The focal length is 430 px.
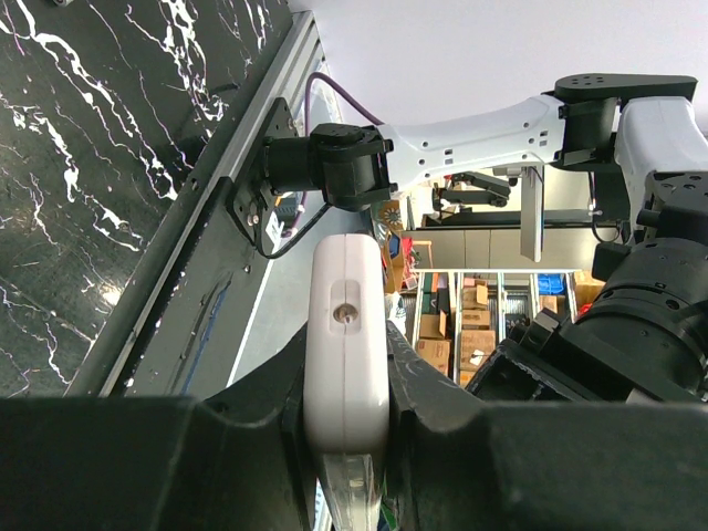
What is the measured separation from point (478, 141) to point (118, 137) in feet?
1.095

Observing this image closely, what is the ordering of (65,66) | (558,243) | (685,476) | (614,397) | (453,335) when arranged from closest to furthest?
(685,476) → (614,397) → (65,66) → (453,335) → (558,243)

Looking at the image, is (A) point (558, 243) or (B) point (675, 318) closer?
(B) point (675, 318)

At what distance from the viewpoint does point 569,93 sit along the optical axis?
0.446 metres

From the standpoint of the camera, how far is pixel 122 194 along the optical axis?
0.312 metres

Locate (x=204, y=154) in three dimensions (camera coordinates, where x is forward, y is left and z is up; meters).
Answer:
(0.411, 0.145, 0.110)

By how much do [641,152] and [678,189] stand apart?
4.26 inches

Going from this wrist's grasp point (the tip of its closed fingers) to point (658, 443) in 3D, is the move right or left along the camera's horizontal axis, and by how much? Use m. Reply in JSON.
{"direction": "right", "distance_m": 0.025}

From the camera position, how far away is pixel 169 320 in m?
0.359

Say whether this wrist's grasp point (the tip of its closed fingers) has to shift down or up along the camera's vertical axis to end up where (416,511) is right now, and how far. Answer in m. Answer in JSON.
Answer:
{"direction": "down", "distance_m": 0.018}

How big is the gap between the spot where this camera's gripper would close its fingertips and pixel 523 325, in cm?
8.9

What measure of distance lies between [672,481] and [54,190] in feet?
1.036

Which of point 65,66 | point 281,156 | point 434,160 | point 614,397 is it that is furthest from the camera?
point 281,156

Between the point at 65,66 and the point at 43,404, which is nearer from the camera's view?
the point at 43,404

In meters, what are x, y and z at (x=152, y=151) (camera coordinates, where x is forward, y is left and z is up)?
(0.341, 0.162, 0.094)

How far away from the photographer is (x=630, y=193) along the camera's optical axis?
0.348m

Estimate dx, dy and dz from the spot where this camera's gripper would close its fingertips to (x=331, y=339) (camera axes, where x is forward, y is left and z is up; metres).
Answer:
(-0.063, 0.003, 0.006)

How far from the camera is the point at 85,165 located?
28.2 cm

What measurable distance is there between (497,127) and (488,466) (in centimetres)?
46.9

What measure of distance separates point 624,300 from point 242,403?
204 mm

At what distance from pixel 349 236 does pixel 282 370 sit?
3.4 cm

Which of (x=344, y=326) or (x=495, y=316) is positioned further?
(x=495, y=316)

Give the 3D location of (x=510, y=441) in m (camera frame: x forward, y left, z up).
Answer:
(0.032, -0.012, -0.013)

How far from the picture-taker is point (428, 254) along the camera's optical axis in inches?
178.64

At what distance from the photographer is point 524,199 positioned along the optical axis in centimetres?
106.7

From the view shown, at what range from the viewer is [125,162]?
315mm

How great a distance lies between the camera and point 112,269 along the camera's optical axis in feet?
0.994
